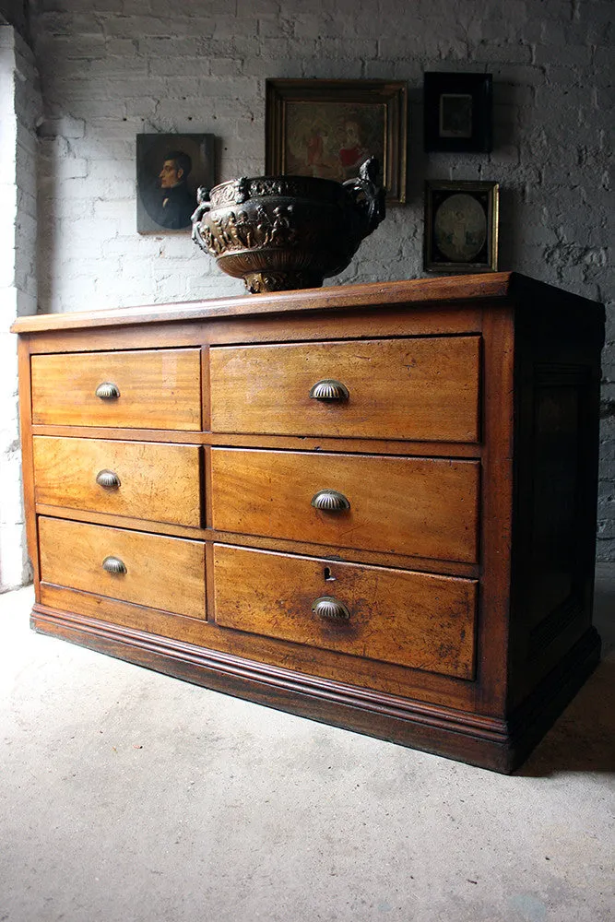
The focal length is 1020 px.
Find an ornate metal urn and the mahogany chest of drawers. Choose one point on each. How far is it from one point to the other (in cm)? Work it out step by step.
Ornate metal urn: at (288, 226), depth ≈ 252.4 cm
Mahogany chest of drawers: at (327, 499), depth ≈ 230.0 cm
Offset in the image plane ≈ 67.1 cm
Depth offset = 252.4 - 230.0 = 22.4 cm
Total distance = √(offset in the image plane² + depth offset²) = √(67.1² + 22.4²) = 70.7 cm
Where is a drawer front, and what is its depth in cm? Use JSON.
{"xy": [369, 380], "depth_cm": 223.9}
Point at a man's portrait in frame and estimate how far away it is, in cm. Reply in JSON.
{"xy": [171, 179], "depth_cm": 346.7}
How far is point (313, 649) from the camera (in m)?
2.373
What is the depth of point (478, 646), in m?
2.165
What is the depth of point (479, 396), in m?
2.117
